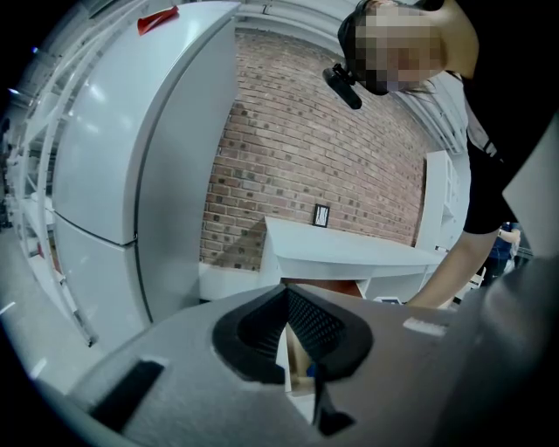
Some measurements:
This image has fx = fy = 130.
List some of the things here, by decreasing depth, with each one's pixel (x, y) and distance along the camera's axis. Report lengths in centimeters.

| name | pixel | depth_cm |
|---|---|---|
| black picture frame | [321, 213] | 89.1 |
| white cabinet | [293, 250] | 30.1 |

